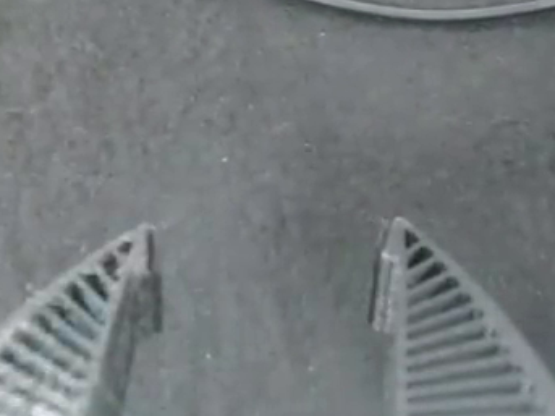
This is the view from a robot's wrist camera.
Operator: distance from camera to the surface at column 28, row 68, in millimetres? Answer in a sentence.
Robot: The surface at column 28, row 68 is at a depth of 181 millimetres.
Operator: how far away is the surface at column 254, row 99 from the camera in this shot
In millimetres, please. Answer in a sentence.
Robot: In this image, the depth of the surface at column 254, row 99 is roughly 175 millimetres.
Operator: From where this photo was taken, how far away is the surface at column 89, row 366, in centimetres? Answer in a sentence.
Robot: In camera coordinates, the surface at column 89, row 366 has a depth of 9.8 centimetres.
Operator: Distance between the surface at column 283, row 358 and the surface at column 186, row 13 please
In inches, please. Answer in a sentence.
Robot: distance from the surface at column 283, row 358 to the surface at column 186, row 13 is roughly 3.4 inches
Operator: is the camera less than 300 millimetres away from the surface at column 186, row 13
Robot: yep
